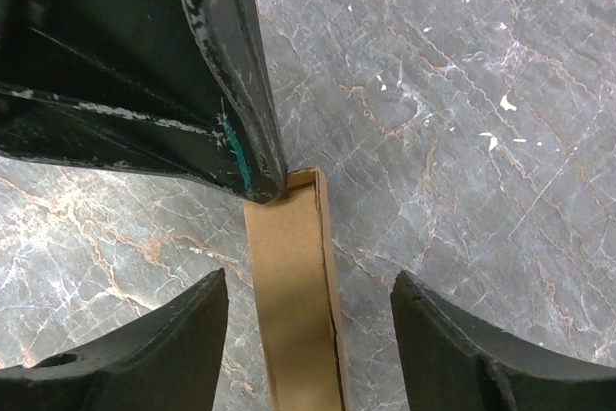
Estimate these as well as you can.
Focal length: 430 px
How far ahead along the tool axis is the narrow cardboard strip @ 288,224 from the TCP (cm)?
That'd be 1.1 centimetres.
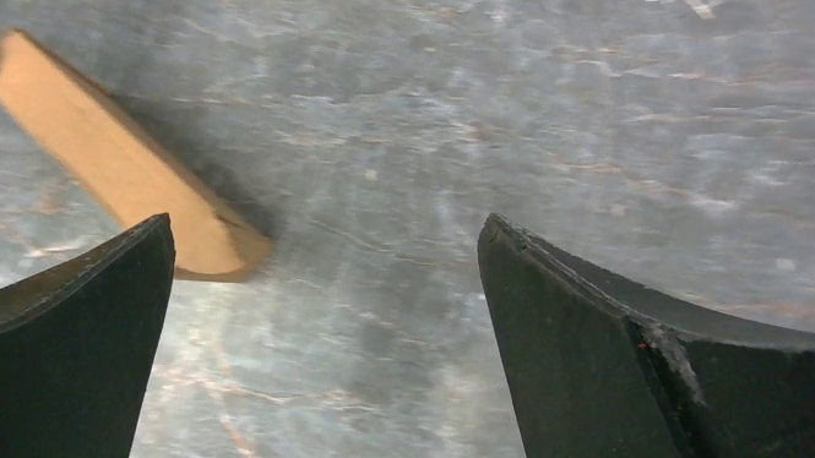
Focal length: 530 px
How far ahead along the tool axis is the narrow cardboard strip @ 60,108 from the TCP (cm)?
That'd be 6.9 centimetres.
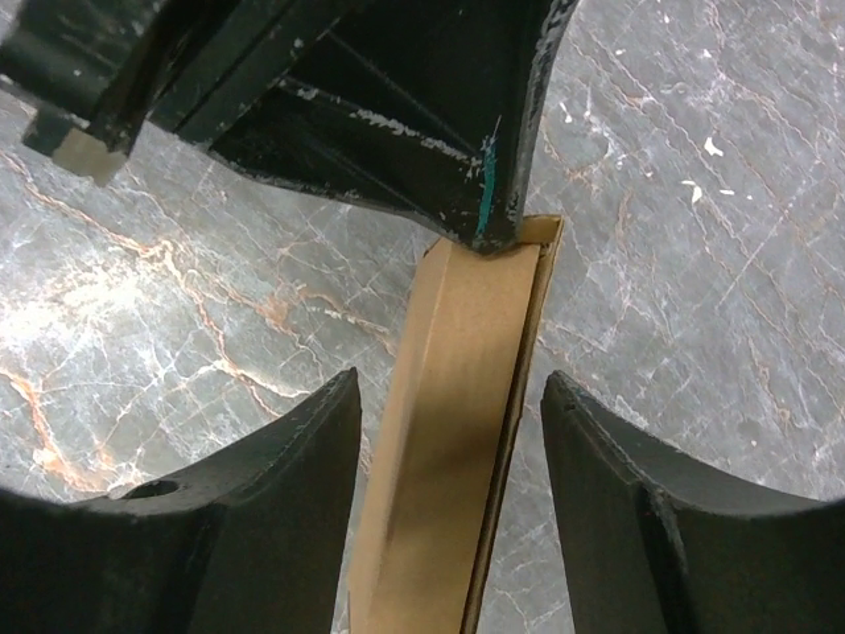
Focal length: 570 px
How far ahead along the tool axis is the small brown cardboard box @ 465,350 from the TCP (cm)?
That'd be 0.7 centimetres.
